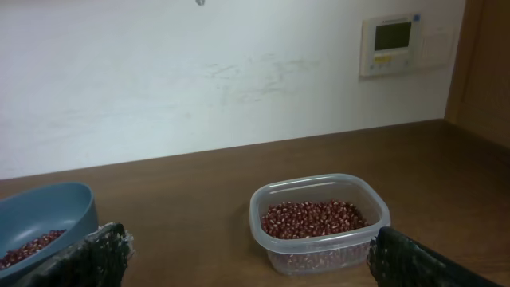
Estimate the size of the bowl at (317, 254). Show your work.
Real span ≈ 15.7 cm
Edge pixels: (253, 234), (388, 212)
Apparent span = √((388 − 253)² + (234 − 212)²) = 137 px
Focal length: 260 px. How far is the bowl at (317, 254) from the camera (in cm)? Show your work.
Distance = focal length × real span ÷ apparent span = 260 × 15.7 ÷ 137 = 29.8 cm
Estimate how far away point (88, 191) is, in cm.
35.3
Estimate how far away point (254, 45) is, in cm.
56.6
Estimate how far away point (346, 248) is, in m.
0.291
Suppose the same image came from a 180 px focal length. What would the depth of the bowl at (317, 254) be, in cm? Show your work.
Distance = focal length × real span ÷ apparent span = 180 × 15.7 ÷ 137 = 20.6 cm
